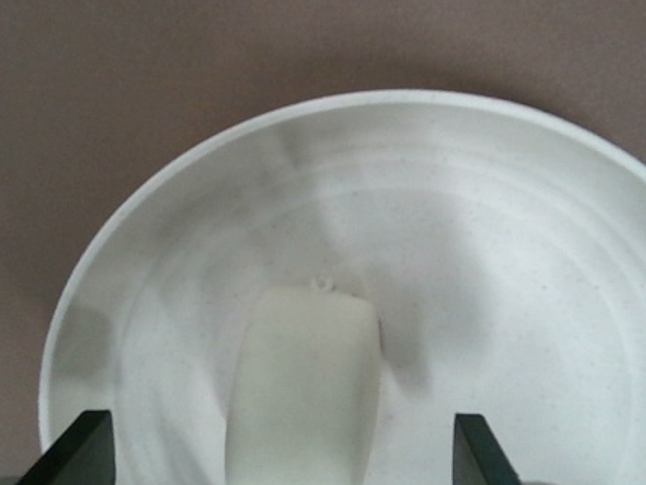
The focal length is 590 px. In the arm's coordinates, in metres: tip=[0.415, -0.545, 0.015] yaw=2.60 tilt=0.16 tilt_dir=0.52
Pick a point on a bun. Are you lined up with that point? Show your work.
Bun: at (302, 423)
Where the gripper would land: (283, 448)
Error right in the image ≈ 0.007 m
Error up in the image ≈ 0.016 m
Image right, in the arm's axes = (cos(yaw), sin(yaw)) = (cos(2.60), sin(2.60)) = (-0.857, 0.516)
Image up, in the arm's axes = (-sin(yaw), cos(yaw)) = (-0.516, -0.857)
Move = error right × image right + error up × image up = 0.007 × (-0.857, 0.516) + 0.016 × (-0.516, -0.857) = (-0.014, -0.010) m
Goal = tip + move = (0.415, -0.545) + (-0.014, -0.010) = (0.401, -0.555) m
Distance to move = √((-0.014)² + (-0.010)²) = 0.017 m
Lined up (within 0.02 m)? 0.017 < 0.02, so yes
